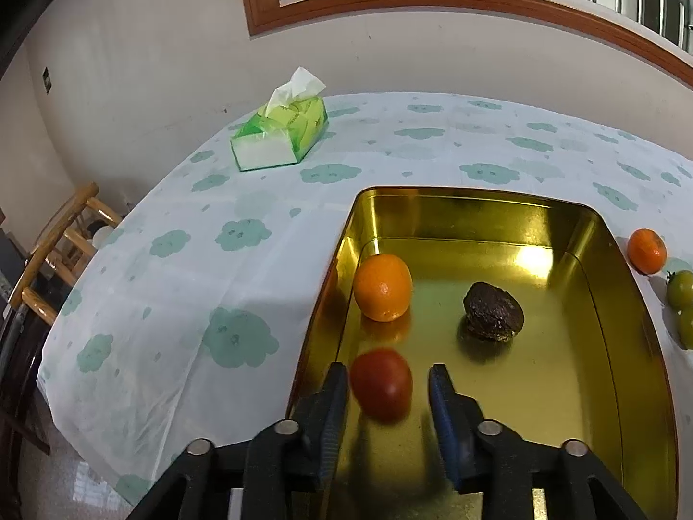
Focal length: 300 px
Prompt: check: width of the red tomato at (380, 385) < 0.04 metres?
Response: yes

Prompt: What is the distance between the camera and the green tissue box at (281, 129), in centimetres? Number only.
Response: 29.6

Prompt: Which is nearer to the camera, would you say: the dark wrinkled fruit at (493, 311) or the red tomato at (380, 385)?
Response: red tomato

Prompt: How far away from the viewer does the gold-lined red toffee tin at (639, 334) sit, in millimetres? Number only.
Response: 118

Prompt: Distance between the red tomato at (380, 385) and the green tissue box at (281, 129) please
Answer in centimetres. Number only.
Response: 31.3

